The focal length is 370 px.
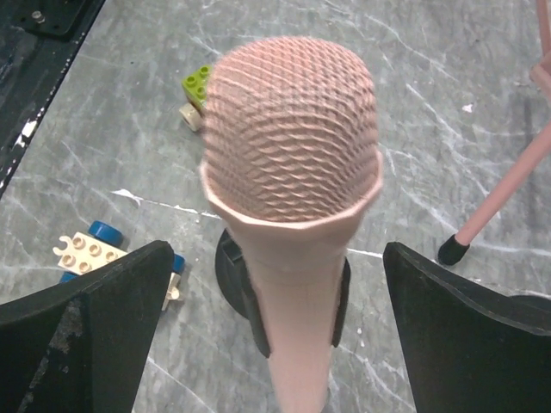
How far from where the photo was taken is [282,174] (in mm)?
82

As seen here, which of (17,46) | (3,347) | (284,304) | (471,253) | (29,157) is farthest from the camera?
(17,46)

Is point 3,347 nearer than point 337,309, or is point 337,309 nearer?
point 3,347

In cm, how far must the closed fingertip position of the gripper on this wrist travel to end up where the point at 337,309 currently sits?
3.6

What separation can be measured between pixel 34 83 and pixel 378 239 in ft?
1.306

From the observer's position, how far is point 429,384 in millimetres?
100

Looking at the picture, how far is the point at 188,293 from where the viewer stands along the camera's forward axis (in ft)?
1.104

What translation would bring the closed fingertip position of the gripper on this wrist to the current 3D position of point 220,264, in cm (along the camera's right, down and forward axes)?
(-4.8, 3.3, 18.4)

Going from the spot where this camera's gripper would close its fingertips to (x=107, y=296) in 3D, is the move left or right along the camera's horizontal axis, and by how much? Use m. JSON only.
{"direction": "left", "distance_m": 0.045}

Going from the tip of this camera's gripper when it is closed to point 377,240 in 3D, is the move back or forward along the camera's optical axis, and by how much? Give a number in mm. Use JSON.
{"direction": "forward", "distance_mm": 197}

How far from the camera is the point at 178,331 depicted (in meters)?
0.327

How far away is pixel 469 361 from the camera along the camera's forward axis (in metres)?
0.077

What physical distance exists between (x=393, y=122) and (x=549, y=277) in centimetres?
20.7

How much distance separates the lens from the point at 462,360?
0.080 metres

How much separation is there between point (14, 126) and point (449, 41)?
0.483 meters

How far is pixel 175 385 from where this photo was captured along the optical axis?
1.027 ft

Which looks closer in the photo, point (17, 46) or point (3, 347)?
point (3, 347)

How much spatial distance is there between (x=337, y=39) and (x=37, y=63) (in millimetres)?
335

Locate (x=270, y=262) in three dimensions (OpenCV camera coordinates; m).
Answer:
(-0.001, 0.016, 0.106)

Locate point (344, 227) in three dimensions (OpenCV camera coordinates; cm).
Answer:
(1.7, 0.5, 9.3)

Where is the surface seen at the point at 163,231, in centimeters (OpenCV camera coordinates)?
(-10.5, 2.3, 35.6)

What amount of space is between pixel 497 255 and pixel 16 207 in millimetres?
459

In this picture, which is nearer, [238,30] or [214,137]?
[214,137]

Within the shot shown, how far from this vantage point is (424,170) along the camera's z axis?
1.206ft

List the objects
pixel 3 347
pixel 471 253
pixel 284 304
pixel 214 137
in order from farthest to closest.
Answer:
1. pixel 471 253
2. pixel 284 304
3. pixel 214 137
4. pixel 3 347

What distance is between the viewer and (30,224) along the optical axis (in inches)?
14.23

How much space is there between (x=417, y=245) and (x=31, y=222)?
36.7 cm
